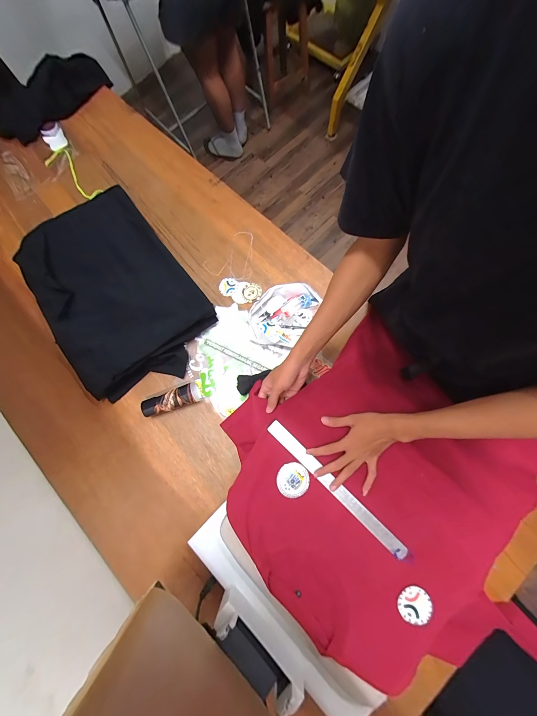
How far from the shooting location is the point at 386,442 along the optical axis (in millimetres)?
476

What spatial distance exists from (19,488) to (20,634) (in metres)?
0.294

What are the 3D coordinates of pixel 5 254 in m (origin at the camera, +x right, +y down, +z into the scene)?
(-0.788, -0.311, 0.781)

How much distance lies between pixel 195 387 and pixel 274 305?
29.4 centimetres

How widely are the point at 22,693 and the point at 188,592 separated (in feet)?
0.902

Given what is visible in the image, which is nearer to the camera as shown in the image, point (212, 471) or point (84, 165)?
point (212, 471)

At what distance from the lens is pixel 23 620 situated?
17.90 inches

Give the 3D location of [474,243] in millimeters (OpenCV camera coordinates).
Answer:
(202, -112, 255)

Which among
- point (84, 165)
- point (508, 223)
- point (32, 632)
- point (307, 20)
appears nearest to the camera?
point (508, 223)

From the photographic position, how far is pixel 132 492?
2.082 ft

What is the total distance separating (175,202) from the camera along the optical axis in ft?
2.618

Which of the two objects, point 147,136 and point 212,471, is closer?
point 212,471

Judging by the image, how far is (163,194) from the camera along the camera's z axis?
80.8cm

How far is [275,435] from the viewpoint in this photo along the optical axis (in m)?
0.537

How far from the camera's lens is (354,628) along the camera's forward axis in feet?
1.474

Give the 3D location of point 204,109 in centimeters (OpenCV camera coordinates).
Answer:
(-43.5, -169.4, 177.2)

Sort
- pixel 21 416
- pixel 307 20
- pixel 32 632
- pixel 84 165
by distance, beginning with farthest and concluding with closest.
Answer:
pixel 307 20, pixel 84 165, pixel 21 416, pixel 32 632

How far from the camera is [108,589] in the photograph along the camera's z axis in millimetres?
551

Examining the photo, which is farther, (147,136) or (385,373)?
(147,136)

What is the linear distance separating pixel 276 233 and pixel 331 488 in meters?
0.688

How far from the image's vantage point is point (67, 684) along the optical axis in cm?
39.0

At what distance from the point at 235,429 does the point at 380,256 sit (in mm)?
479

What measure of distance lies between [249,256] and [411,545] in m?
0.757
